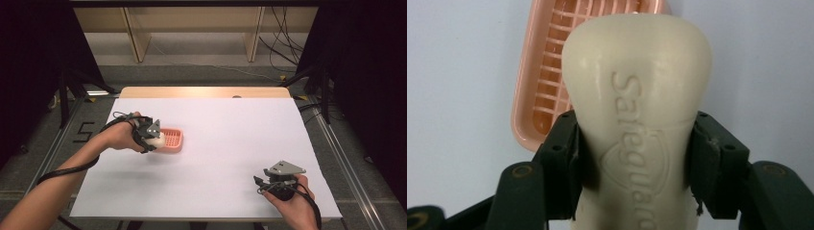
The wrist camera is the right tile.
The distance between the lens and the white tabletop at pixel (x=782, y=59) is 5.7 in.
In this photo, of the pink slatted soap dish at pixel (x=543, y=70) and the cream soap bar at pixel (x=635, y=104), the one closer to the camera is the cream soap bar.
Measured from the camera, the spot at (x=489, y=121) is 8.5 in away.
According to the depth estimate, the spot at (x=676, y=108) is 3.1 in from the camera.
